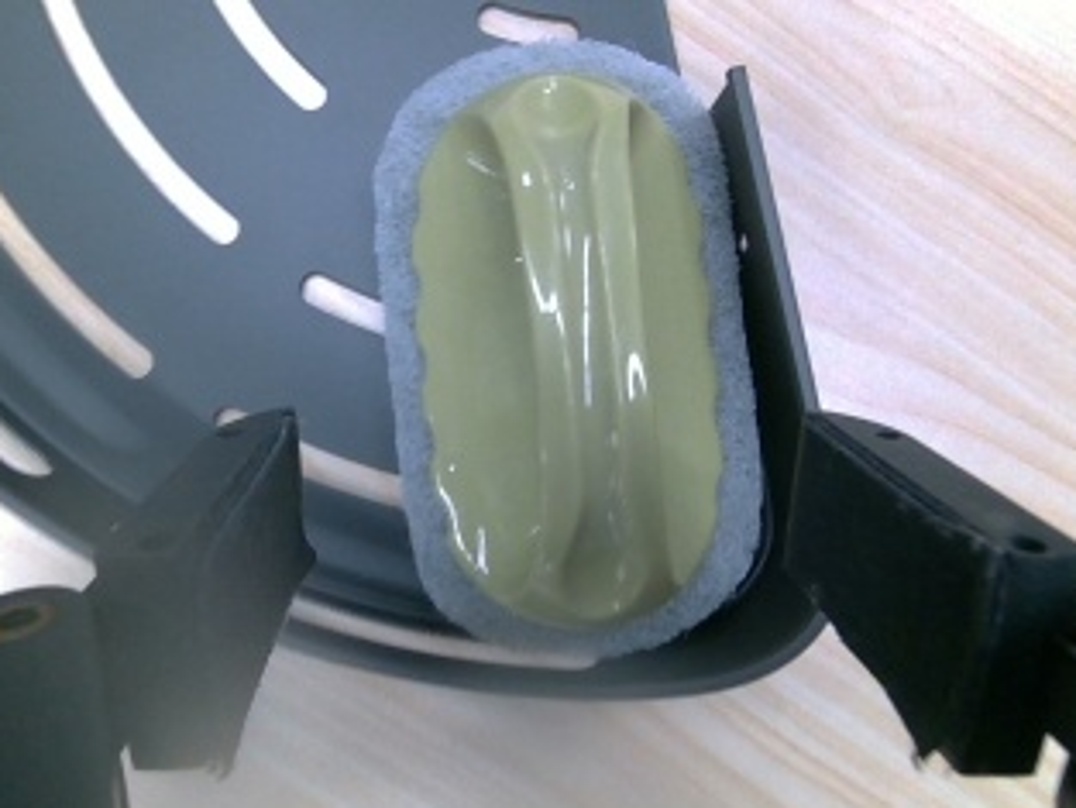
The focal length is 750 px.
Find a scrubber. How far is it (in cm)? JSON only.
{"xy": [575, 390], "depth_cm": 14.0}
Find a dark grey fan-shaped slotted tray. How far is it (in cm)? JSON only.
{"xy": [232, 345], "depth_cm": 19.0}
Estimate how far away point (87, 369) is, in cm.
19.2
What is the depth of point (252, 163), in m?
0.190
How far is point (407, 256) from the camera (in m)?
0.163
